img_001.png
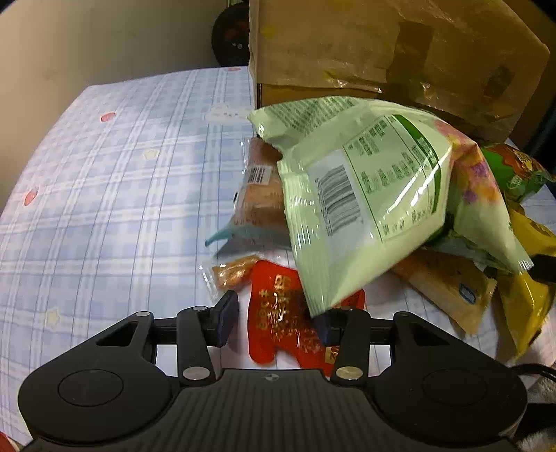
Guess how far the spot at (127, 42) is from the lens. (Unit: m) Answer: About 0.710 m.
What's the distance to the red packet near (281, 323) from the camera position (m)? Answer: About 0.151 m.
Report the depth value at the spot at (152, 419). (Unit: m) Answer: About 0.040 m.
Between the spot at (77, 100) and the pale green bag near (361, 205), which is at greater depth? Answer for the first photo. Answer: The spot at (77, 100).
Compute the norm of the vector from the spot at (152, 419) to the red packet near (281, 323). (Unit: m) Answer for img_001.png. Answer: About 0.116 m.
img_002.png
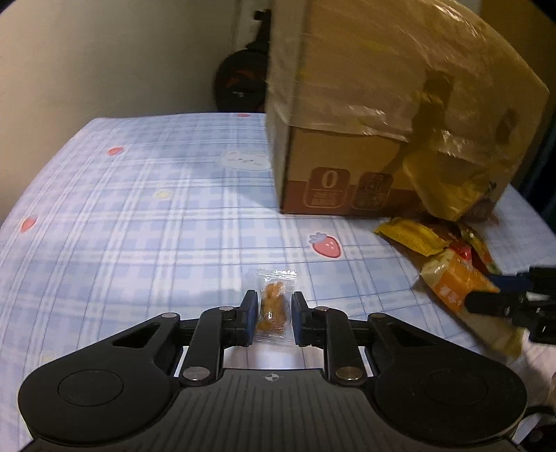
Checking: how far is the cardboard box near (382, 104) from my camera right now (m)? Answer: About 0.158 m.
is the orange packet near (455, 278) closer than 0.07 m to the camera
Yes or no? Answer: No.
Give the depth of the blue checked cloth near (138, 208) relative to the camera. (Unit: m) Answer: About 0.223 m.
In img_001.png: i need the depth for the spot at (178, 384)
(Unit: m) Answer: About 0.055 m.
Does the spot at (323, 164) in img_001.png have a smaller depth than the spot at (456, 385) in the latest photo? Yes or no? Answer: No.
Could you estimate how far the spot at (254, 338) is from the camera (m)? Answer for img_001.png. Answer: About 0.152 m.
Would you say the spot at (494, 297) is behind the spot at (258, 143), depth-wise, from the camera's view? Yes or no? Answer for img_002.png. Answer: No.
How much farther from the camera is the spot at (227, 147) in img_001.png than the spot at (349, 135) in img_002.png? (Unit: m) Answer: 0.076 m.
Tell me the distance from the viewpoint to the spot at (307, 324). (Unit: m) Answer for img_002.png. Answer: About 0.100 m.
